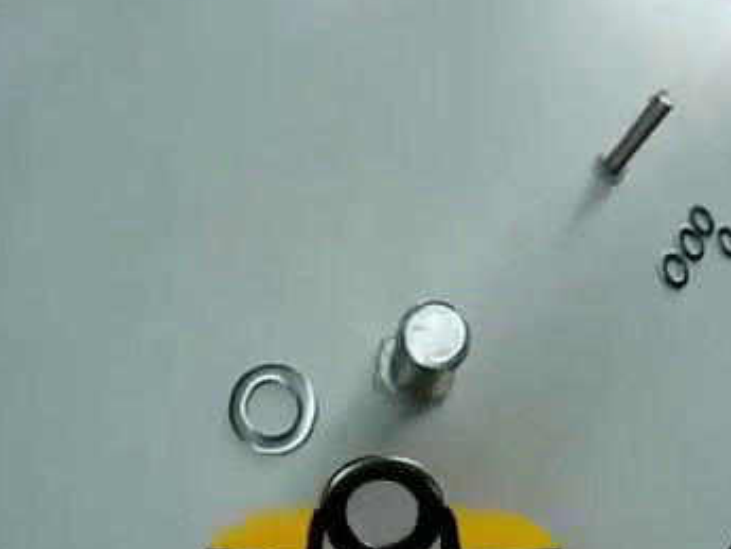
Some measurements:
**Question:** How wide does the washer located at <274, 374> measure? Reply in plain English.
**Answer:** The span of the washer located at <274, 374> from edge to edge is 3.6 cm.

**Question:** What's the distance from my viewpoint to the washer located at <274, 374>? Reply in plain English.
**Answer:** The washer located at <274, 374> sits 17.8 cm from the camera.

